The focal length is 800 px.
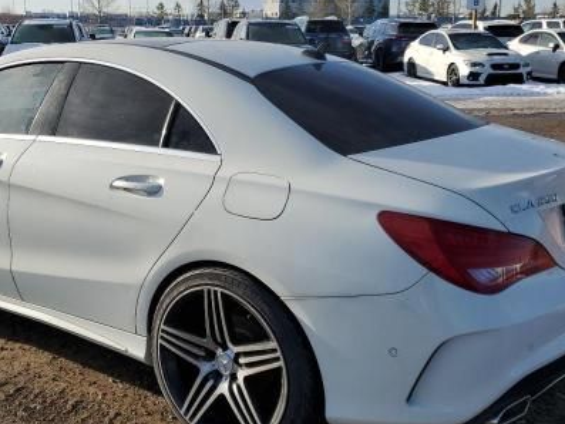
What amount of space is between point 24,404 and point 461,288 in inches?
79.9

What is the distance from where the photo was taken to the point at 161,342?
10.6 feet

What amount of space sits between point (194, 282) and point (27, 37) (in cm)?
1632

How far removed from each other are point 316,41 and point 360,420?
21289mm

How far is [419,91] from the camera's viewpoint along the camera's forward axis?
4.17m

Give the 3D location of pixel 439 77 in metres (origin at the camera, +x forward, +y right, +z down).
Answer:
(21.21, 4.09, -3.53)

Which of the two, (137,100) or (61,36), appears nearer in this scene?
(137,100)

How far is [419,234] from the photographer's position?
2679 mm

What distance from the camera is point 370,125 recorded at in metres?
3.37

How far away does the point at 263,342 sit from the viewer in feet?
9.77

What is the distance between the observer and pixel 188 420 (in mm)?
3235

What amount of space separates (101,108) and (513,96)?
16446mm

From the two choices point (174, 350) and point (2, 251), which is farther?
point (2, 251)

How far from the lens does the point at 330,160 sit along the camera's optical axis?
299cm

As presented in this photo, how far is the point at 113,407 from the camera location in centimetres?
351

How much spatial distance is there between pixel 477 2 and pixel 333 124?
3366 cm

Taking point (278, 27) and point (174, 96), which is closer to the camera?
point (174, 96)

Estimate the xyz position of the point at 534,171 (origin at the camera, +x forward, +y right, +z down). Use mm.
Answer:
(3052, 937, -152)

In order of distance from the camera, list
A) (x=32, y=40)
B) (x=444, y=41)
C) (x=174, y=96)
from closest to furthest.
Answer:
(x=174, y=96) → (x=32, y=40) → (x=444, y=41)

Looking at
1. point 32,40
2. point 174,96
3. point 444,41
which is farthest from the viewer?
point 444,41

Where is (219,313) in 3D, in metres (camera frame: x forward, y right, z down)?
(3.07, -0.24, 0.39)

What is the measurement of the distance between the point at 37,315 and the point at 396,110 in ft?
6.39

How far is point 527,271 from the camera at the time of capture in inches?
110
